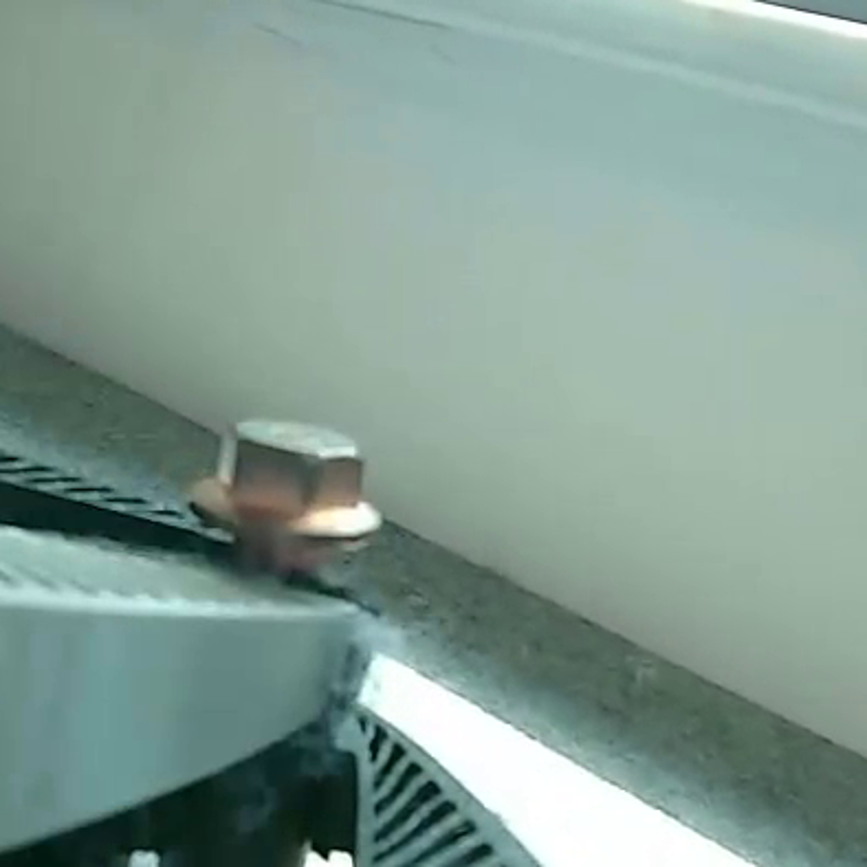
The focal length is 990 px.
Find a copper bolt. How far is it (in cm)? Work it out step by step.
Location: (284, 489)
Edges: (230, 437), (352, 547)
Span in the image = √((352 − 230)² + (547 − 437)²) = 164 px
Real span ≈ 1.8 cm
Depth = focal length × real span ÷ span in the image = 990 × 1.8 ÷ 164 = 10.9 cm
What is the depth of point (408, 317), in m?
0.512
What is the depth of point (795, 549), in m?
0.436
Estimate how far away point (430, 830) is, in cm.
9.7
